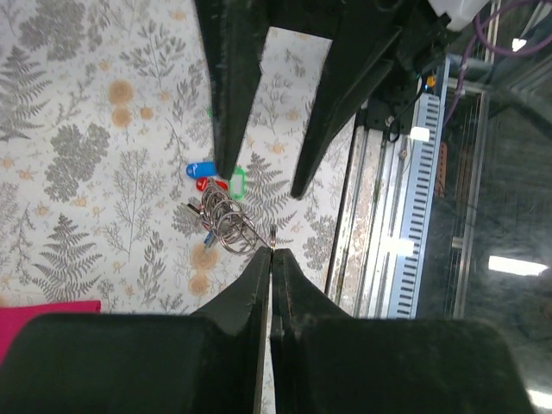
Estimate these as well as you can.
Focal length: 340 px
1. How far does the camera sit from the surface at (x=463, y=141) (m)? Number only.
0.520
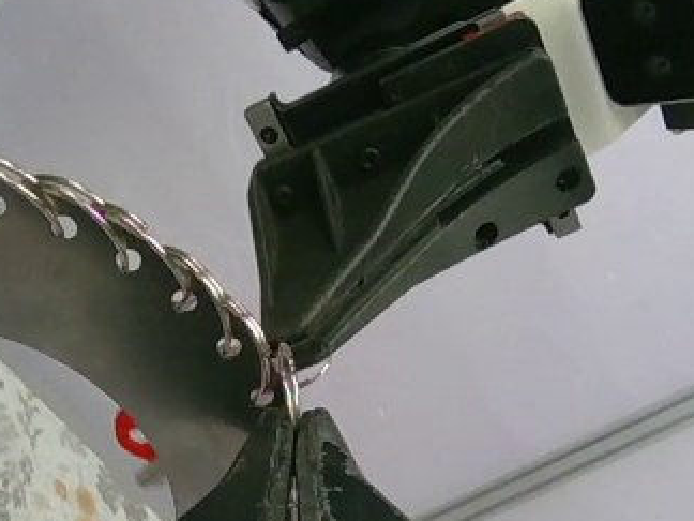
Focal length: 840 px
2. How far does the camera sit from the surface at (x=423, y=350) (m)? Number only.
0.969
